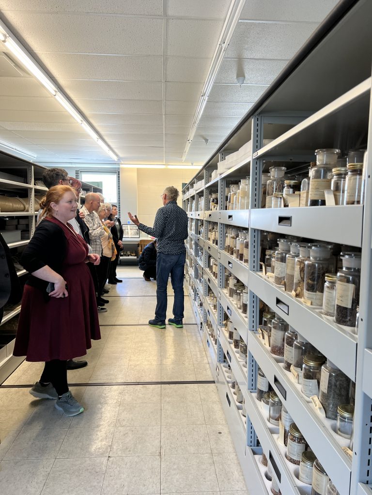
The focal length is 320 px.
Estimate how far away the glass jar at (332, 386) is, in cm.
99.8
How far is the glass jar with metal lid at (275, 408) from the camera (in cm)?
147.4
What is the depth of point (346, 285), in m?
0.912
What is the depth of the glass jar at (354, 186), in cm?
87.4
